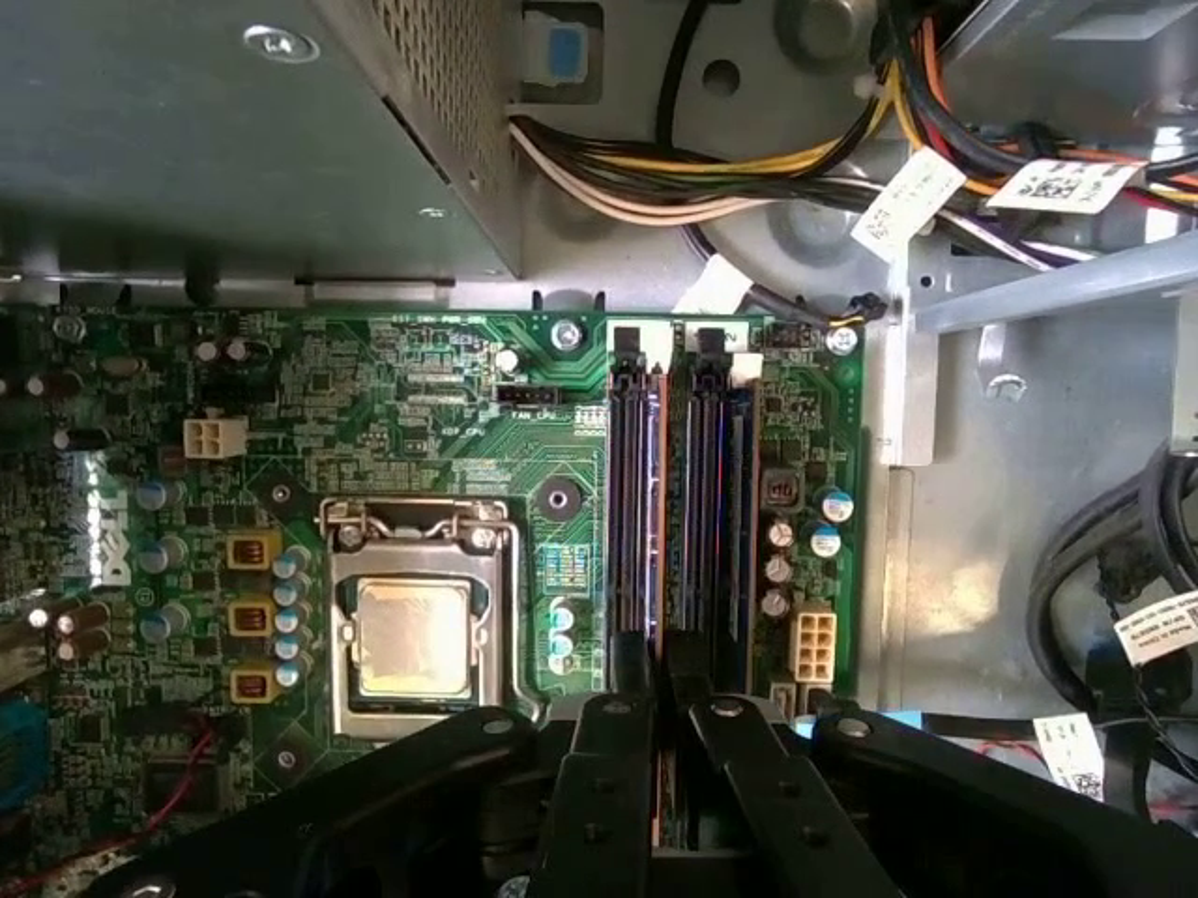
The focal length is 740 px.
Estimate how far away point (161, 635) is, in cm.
19.8
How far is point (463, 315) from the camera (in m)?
0.195
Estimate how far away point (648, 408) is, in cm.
17.1
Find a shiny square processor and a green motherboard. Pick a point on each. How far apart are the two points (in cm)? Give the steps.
Shiny square processor: at (414, 637), depth ≈ 19.8 cm
Green motherboard: at (319, 532), depth ≈ 19.9 cm
Difference across the image ≈ 3.8 cm
Depth difference = 19.9 - 19.8 = 0.1 cm
Straight-line distance = √(difference across the image² + depth difference²) = √(3.8² + 0.1²) = 3.8 cm
